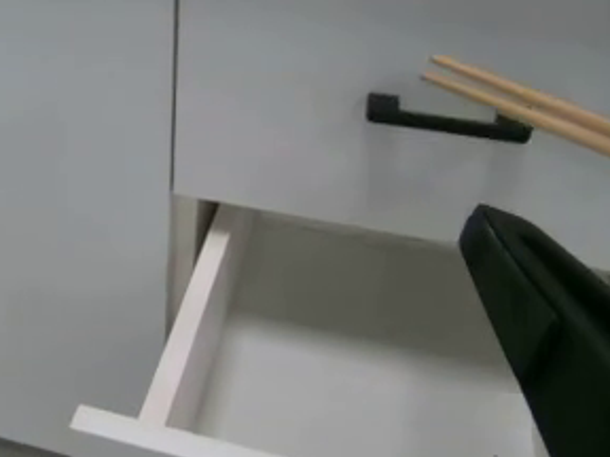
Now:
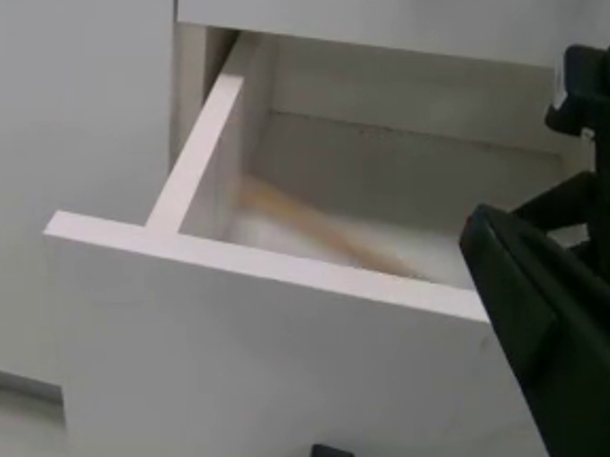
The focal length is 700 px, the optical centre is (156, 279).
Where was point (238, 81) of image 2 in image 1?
[224, 244]
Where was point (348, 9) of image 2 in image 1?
[313, 200]
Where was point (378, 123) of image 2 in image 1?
[349, 238]
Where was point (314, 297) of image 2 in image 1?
out of view
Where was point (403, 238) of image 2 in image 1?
[365, 355]
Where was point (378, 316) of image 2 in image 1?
out of view
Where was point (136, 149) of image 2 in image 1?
[138, 286]
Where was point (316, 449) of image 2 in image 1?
out of view
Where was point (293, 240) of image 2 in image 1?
[271, 358]
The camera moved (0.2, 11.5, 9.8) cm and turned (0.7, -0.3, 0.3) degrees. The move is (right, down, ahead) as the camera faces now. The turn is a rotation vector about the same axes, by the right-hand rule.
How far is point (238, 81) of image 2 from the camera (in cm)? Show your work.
In image 1: (224, 244)
Lens distortion: small
Corrected for the turn = (224, 244) rotated by (-0.7, 0.3, -0.3) degrees = (228, 252)
Shift in y = 252 − 81 = 171 px
Pixels from centre = 252 − 279 = -27 px
Depth = (focal length × move down − pixels from centre × move ahead) / shift = (700 × 11.5 − (-27) × 9.8) / 171 = (8050 − (-264.6)) / 171 = 8314.6 / 171 = 48.6 cm
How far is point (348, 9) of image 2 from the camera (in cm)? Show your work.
In image 1: (313, 200)
Lens distortion: small
Corrected for the turn = (313, 200) rotated by (-0.7, 0.3, -0.3) degrees = (316, 208)
Shift in y = 208 − 9 = 199 px
Pixels from centre = 208 − 279 = -71 px
Depth = (focal length × move down − pixels from centre × move ahead) / shift = (700 × 11.5 − (-71) × 9.8) / 199 = (8050 − (-695.8)) / 199 = 8745.8 / 199 = 43.9 cm
